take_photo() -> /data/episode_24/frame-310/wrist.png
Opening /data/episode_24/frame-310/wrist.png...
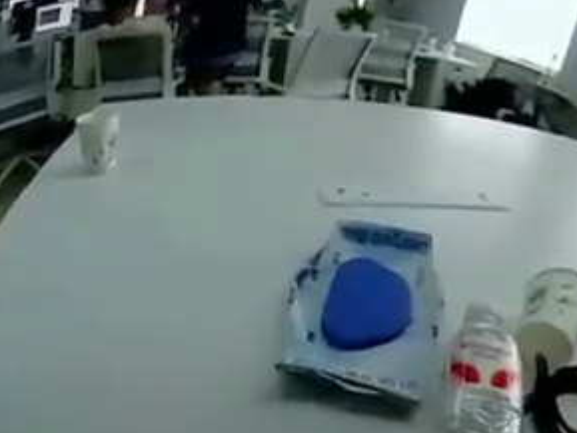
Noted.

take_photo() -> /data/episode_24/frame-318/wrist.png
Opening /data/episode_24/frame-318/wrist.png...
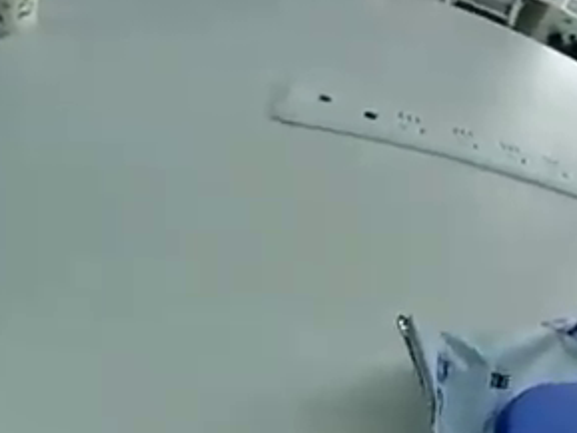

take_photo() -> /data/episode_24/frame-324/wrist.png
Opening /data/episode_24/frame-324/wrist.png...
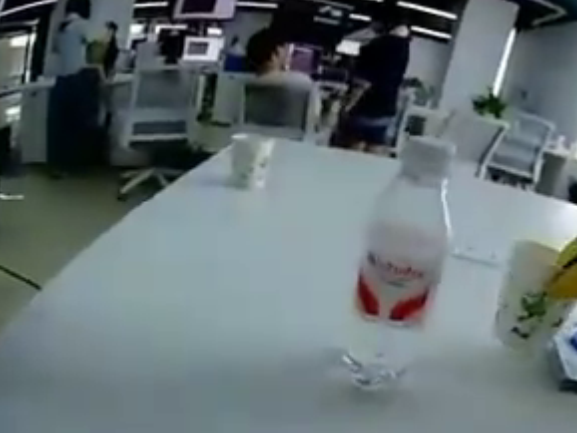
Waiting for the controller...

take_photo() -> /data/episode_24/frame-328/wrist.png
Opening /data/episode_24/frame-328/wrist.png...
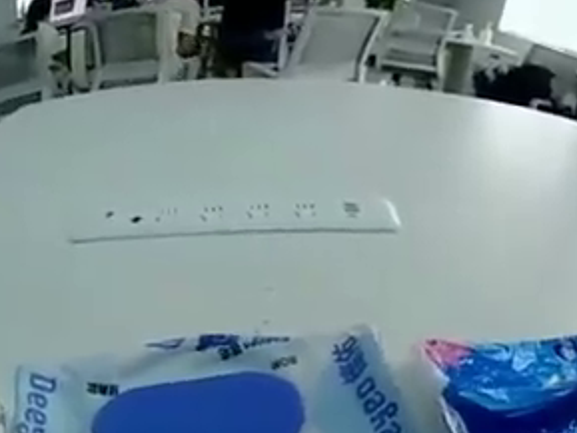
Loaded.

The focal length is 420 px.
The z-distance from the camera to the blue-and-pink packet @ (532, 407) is 169 millimeters.
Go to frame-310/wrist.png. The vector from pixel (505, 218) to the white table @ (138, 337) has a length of 506 millimeters.
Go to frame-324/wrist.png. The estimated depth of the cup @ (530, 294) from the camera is 278 millimeters.
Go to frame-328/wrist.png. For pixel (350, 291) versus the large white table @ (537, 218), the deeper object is the large white table @ (537, 218).
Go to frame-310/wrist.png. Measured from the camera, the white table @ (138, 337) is 320 millimeters away.
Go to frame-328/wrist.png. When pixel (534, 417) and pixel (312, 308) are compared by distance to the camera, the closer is pixel (534, 417).
